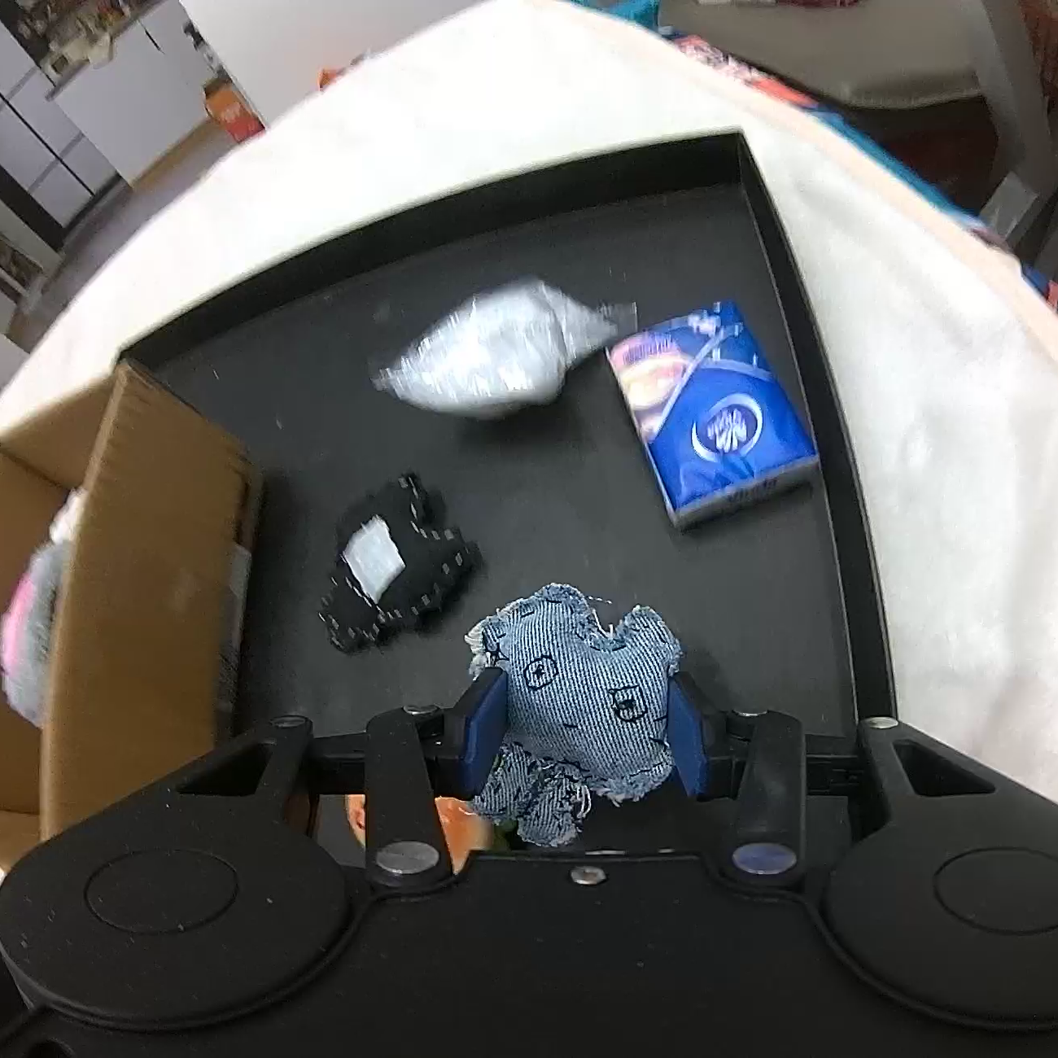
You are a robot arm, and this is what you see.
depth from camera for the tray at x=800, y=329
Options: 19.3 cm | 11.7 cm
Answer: 19.3 cm
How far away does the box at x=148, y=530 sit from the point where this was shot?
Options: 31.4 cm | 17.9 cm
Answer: 17.9 cm
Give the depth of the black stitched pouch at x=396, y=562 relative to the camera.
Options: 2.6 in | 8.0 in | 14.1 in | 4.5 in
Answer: 8.0 in
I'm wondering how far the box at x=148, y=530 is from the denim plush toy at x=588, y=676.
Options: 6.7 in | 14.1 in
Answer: 6.7 in
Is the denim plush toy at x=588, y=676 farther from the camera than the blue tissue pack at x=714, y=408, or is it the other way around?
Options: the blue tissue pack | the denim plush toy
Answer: the blue tissue pack
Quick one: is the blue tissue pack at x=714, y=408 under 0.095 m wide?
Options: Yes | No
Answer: Yes
